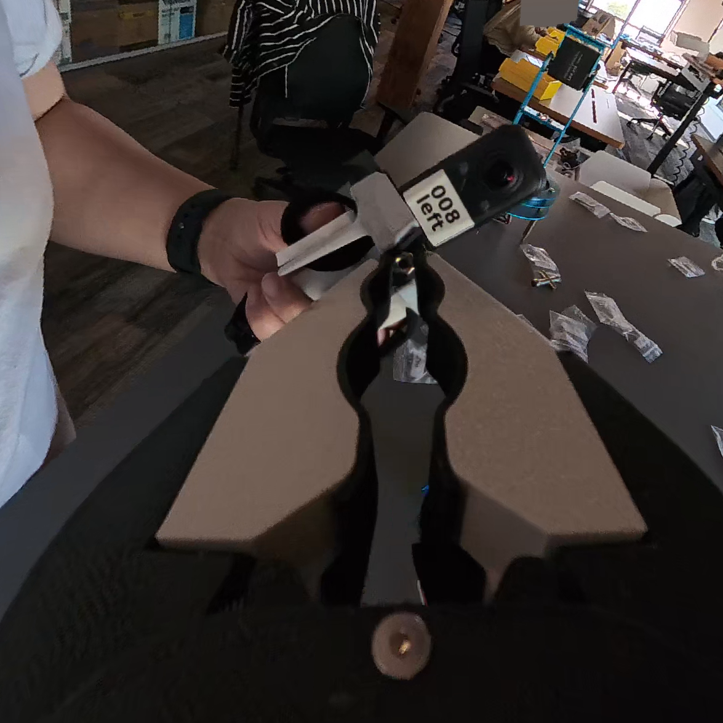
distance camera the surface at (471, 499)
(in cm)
7
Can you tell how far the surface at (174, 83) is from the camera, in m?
2.87
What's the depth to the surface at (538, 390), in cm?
9
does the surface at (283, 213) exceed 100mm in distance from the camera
Yes
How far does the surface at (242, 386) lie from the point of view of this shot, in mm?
92
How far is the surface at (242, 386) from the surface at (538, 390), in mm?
52
